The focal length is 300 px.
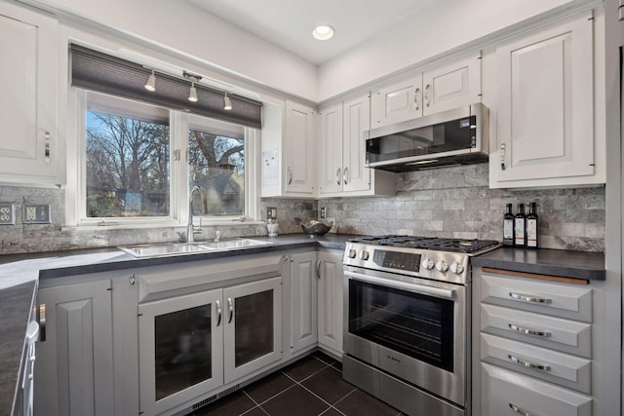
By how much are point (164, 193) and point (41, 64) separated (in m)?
1.07

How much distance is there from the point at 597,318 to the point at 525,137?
100 cm

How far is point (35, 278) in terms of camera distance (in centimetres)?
116

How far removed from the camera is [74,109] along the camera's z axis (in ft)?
6.45

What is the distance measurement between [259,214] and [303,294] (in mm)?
949

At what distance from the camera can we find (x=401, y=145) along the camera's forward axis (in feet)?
7.20

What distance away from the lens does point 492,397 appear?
1.54m

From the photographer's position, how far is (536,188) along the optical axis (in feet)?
6.17

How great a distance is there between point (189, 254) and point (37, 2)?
1529 mm

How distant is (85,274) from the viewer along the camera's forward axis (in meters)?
1.41

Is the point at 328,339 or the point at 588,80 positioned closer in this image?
the point at 588,80

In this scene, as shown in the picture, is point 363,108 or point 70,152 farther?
point 363,108

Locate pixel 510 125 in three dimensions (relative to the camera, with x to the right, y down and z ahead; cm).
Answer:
(120, -50, 180)

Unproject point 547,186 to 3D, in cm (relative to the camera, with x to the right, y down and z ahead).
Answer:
(134, -12, 170)

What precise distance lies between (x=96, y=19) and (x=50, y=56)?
13.0 inches

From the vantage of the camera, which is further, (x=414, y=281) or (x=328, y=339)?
(x=328, y=339)

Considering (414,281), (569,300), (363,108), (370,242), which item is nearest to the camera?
(569,300)

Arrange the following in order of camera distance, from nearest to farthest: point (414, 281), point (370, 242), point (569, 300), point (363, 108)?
point (569, 300)
point (414, 281)
point (370, 242)
point (363, 108)

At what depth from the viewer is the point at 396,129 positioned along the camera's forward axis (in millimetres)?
2213

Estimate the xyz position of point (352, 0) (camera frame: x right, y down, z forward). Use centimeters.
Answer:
(28, -144, 206)

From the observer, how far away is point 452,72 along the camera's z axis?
6.77 feet

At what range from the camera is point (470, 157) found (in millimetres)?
2012

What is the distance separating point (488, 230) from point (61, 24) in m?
2.94
